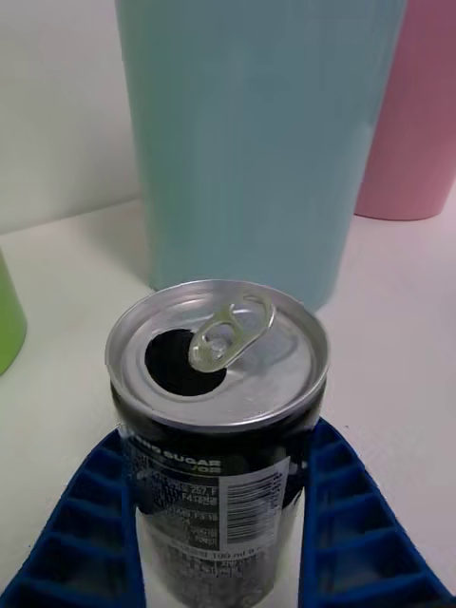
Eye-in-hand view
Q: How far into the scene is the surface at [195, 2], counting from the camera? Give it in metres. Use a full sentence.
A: The distance between the lens and the surface at [195, 2] is 0.149 metres.
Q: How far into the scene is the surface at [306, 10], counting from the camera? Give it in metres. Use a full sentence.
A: The distance between the lens and the surface at [306, 10] is 0.148 metres.
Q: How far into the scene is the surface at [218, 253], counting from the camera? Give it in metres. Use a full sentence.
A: The distance between the lens and the surface at [218, 253] is 0.218 metres.
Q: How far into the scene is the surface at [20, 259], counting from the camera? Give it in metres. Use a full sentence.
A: The distance between the lens and the surface at [20, 259] is 0.325 metres.
